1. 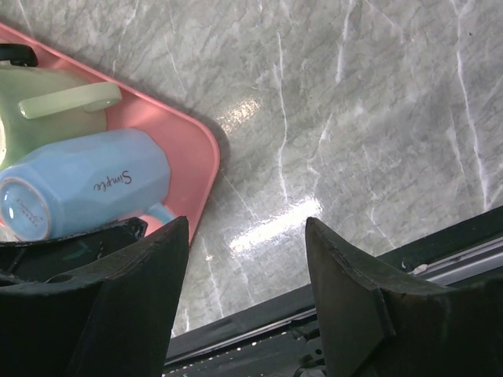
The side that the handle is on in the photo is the left.
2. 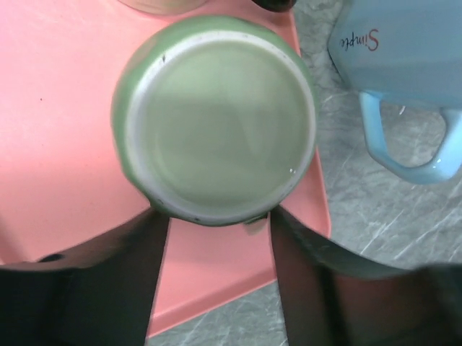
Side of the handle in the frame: right.
